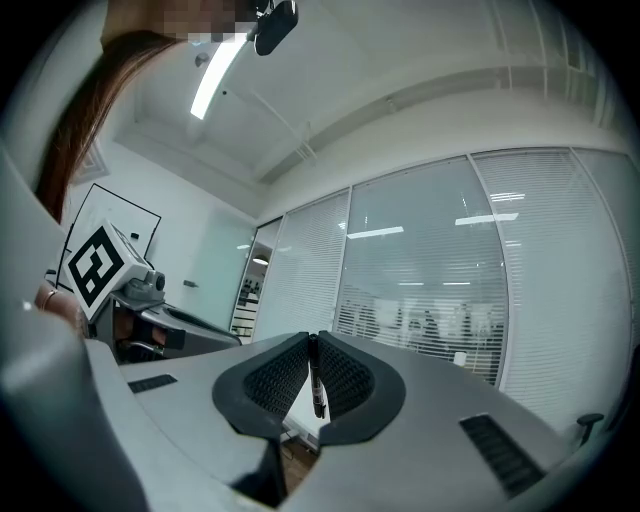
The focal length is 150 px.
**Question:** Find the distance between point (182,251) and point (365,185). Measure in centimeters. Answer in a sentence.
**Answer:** I'd say 262 centimetres.

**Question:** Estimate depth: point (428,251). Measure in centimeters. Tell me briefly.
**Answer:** Somewhere near 83 centimetres.

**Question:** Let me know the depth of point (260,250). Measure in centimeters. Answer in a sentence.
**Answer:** The depth is 266 centimetres.

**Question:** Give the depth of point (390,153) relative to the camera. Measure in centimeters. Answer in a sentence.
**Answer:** It's roughly 128 centimetres from the lens.

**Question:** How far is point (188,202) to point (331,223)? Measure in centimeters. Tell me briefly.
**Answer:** roughly 232 centimetres

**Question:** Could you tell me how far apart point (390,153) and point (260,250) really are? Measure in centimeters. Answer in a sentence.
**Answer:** My estimate is 245 centimetres.

